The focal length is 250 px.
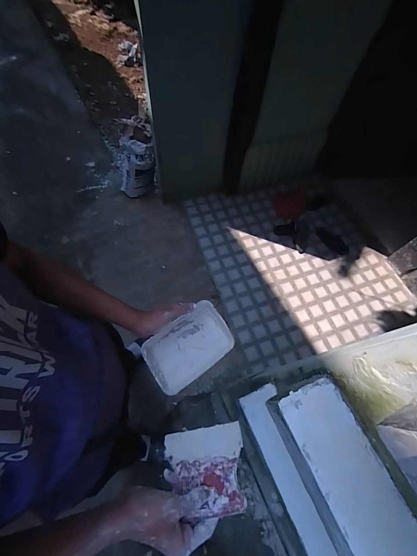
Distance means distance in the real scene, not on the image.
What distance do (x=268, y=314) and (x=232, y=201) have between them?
1036mm

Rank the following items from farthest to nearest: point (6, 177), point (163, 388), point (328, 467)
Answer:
1. point (6, 177)
2. point (163, 388)
3. point (328, 467)

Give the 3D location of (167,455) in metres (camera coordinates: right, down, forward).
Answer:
(-0.066, 0.280, 0.424)

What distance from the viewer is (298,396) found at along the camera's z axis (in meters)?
0.371

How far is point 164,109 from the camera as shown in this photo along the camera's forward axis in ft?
4.263

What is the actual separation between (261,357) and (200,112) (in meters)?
1.426

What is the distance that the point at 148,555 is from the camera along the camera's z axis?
113.1cm

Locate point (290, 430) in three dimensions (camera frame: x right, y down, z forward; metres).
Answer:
(0.110, 0.203, 0.359)

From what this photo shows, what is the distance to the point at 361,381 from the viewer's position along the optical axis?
0.314 meters

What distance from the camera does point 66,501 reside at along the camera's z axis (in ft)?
1.462

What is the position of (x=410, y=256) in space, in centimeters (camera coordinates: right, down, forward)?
(129.5, -15.1, 162.2)

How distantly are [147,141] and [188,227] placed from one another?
634 mm

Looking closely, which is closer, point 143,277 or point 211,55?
point 211,55

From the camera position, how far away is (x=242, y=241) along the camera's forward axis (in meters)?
1.825

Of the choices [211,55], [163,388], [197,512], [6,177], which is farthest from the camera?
[6,177]

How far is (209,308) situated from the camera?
0.545m

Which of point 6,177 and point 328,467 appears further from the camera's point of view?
point 6,177

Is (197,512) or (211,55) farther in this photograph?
(211,55)

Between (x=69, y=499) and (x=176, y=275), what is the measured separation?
1.315 meters

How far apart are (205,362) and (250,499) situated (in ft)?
3.573

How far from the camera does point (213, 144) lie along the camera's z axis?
5.291 ft

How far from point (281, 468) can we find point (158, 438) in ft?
2.785

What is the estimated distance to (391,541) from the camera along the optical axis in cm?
31.7
